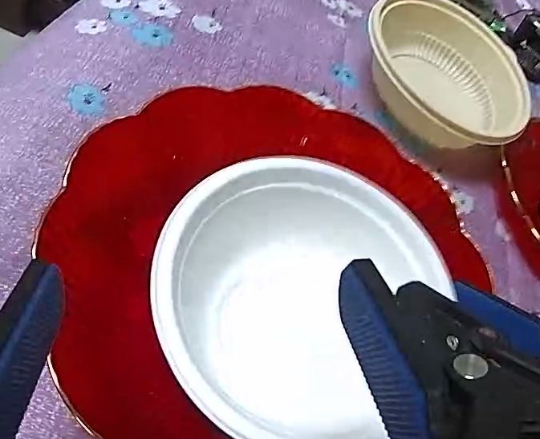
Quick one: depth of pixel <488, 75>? 37.8 cm
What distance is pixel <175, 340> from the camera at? 15.9 cm
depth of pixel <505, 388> 7.8 cm
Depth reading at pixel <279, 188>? 22.2 cm
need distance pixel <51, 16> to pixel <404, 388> 137.4 cm
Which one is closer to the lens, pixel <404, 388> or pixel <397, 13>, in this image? pixel <404, 388>
